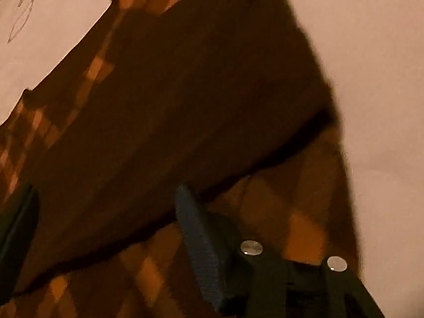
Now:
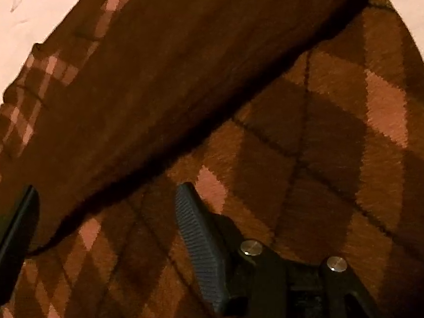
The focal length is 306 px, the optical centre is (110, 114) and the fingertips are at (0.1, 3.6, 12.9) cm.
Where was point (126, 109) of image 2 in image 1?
[102, 185]
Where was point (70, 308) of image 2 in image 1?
out of view
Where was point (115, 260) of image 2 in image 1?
[75, 314]
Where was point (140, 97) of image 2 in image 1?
[114, 178]
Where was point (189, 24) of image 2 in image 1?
[156, 122]
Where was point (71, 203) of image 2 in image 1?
[45, 261]
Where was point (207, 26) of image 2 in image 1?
[170, 129]
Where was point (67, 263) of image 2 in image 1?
[39, 309]
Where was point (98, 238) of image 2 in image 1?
[64, 293]
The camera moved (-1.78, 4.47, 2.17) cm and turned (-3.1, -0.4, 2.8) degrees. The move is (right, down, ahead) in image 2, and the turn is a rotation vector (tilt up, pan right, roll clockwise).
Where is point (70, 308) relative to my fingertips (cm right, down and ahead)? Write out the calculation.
Same point in image 1: out of view, so can't triangulate
Estimated depth ≈ 16.9 cm
Right of the camera ≈ -2.6 cm
Down from the camera ≈ 12.7 cm
Offset = (right, down, depth) - fingertips = (-2.6, 12.7, 16.9) - (0.1, 3.6, 12.9) = (-2.7, 9.1, 4.0) cm
Would the fingertips close on that exact spot? no
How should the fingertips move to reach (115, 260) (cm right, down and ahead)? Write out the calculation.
Same point in image 1: (75, 314)
Lens distortion: too large to triangulate
Estimated depth ≈ 15.7 cm
Right of the camera ≈ 0.3 cm
Down from the camera ≈ 8.1 cm
Offset = (right, down, depth) - fingertips = (0.3, 8.1, 15.7) - (0.1, 3.6, 12.9) = (0.2, 4.5, 2.8) cm
Would the fingertips close on that exact spot? no
